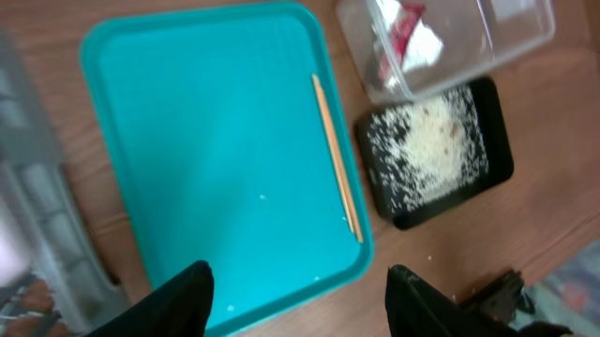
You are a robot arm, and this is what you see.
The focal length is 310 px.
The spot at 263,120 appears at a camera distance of 17 inches.
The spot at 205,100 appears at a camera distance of 16 inches.
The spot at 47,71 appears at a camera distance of 13 inches.
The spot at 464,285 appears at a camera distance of 22 inches.
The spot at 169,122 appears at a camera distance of 15 inches.
